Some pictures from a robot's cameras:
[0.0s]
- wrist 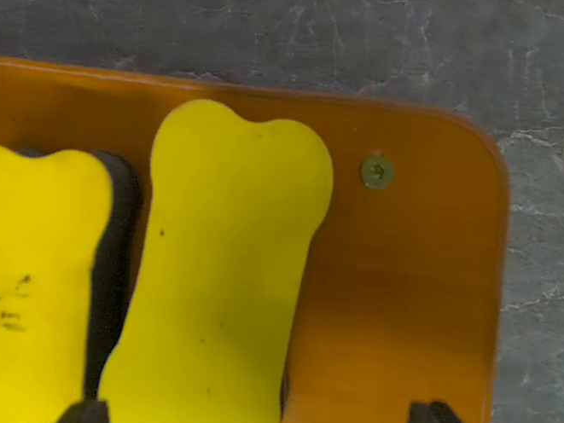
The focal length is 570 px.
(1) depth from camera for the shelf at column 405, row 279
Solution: About 141 mm.
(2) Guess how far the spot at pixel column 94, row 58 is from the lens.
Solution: Its depth is about 286 mm.
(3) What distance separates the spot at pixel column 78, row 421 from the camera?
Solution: Maybe 92 mm.
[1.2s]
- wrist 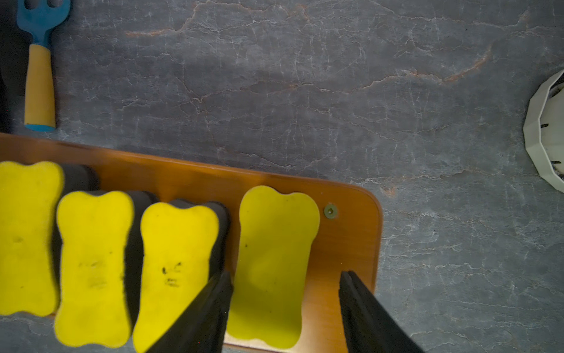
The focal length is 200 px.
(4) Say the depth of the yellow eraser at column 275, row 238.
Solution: Maybe 96 mm.
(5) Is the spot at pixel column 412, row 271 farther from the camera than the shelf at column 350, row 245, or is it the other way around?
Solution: I think the spot at pixel column 412, row 271.
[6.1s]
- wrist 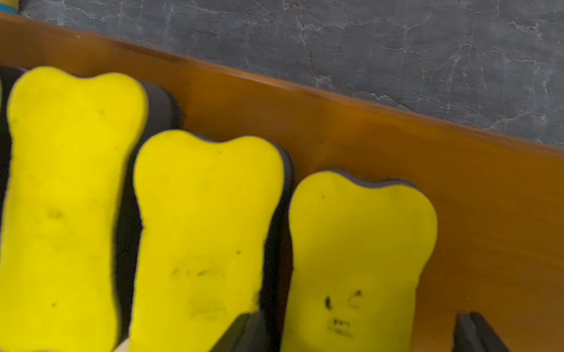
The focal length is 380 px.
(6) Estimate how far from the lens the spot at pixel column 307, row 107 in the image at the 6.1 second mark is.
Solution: Close to 119 mm.
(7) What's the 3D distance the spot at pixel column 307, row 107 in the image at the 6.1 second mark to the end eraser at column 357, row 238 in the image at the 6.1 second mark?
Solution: Close to 42 mm.
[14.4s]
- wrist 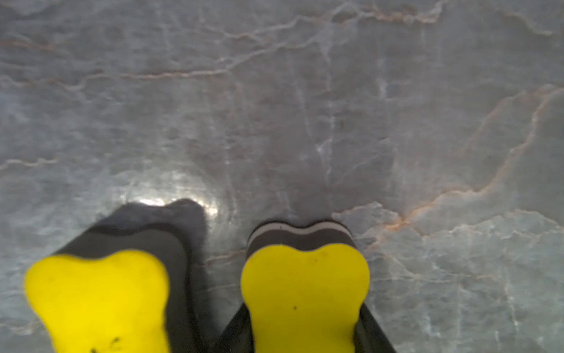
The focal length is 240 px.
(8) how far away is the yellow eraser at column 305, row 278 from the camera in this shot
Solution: About 73 mm from the camera.
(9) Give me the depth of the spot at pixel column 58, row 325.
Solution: Somewhere near 73 mm.
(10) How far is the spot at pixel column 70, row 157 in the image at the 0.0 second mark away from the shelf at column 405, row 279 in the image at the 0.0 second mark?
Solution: About 81 mm.
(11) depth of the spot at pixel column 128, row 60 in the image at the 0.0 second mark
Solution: Around 285 mm.
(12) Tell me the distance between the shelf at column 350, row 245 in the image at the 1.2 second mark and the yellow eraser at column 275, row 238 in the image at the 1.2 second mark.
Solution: Somewhere around 48 mm.
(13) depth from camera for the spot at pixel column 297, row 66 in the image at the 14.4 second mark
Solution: Its depth is about 77 mm.
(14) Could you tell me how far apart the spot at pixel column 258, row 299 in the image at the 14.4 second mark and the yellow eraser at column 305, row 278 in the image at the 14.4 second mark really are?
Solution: ~16 mm
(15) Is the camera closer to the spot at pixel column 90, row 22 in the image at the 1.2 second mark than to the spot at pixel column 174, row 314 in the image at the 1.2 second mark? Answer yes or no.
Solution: no
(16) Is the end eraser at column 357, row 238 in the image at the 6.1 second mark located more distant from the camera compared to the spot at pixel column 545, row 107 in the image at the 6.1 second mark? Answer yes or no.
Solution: no
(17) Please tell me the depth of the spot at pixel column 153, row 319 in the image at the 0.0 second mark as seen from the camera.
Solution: 123 mm, roughly.
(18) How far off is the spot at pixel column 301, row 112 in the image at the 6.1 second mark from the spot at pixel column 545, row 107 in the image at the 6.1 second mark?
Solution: I get 203 mm.
